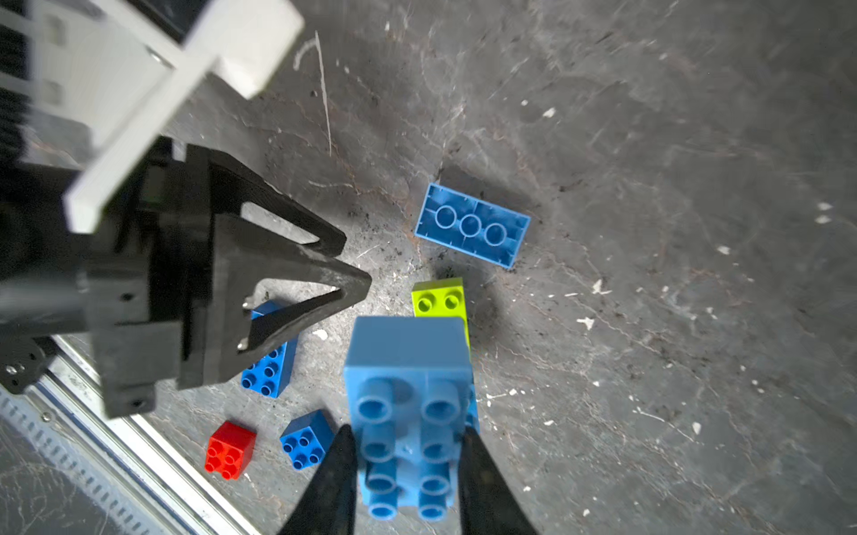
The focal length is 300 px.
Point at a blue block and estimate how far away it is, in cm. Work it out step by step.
Pixel: (465, 224)
Edge pixels: (421, 208), (521, 243)
Span in pixels = sqrt((521 - 421)^2 + (243 - 208)^2) = 106 px
True span: about 6.5 cm
Distance = focal length * true span / span in pixels = 300 * 6.5 / 106 = 18.4 cm
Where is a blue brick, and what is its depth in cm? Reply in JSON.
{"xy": [308, 435], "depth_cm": 23.9}
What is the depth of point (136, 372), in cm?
10.3
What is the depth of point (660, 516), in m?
0.242
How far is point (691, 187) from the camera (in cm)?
18.4
